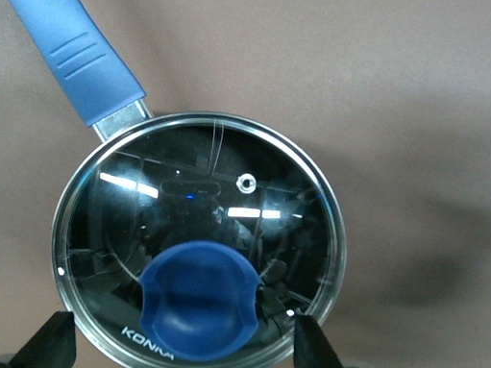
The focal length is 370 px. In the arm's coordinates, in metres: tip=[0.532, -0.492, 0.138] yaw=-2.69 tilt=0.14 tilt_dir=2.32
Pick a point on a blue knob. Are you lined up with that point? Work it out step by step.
Blue knob: pixel (199, 299)
Going straight down, the gripper lands at: (185, 318)
Error right in the image ≈ 0.006 m
Error up in the image ≈ 0.008 m
Image right, in the arm's axes = (cos(yaw), sin(yaw)) = (cos(-2.69), sin(-2.69)) = (-0.900, -0.436)
Image up, in the arm's axes = (-sin(yaw), cos(yaw)) = (0.436, -0.900)
Move = error right × image right + error up × image up = 0.006 × (-0.900, -0.436) + 0.008 × (0.436, -0.900) = (-0.002, -0.010) m
Goal = tip + move = (0.532, -0.492) + (-0.002, -0.010) = (0.530, -0.502) m
Distance to move = √((-0.002)² + (-0.010)²) = 0.010 m
Lined up (within 0.02 m)? 0.010 < 0.02, so yes
